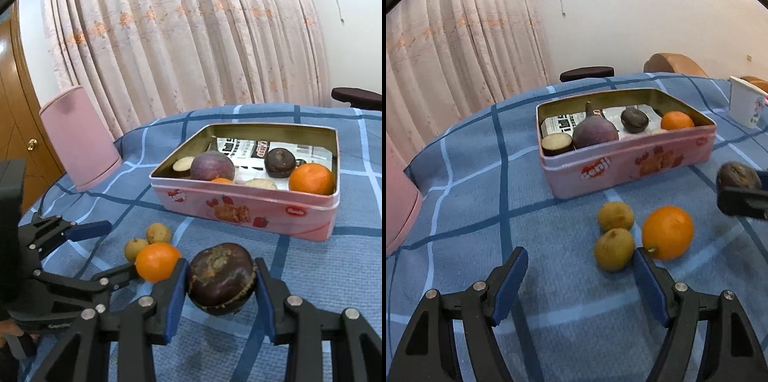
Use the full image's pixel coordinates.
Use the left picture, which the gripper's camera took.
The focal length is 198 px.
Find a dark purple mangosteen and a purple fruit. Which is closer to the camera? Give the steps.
Dark purple mangosteen: pixel (221, 278), depth ≈ 9.5 cm
Purple fruit: pixel (212, 165), depth ≈ 20.8 cm
Comparison: 9.5 < 20.8
Closer to the camera: dark purple mangosteen
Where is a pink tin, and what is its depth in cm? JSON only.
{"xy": [256, 213], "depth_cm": 17.1}
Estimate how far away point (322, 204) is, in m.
0.133
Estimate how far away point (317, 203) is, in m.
0.135
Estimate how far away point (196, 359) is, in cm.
11.0
